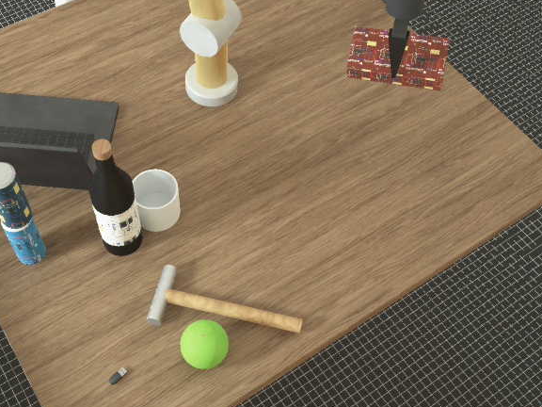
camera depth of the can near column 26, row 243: 1.29 meters
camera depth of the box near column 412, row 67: 1.25 meters
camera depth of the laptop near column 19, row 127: 1.51 meters
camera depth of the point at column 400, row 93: 1.63 meters
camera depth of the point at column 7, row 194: 1.15 meters
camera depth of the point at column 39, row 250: 1.33 meters
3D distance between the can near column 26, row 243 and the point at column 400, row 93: 0.87 meters
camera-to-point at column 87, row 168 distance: 1.33 meters
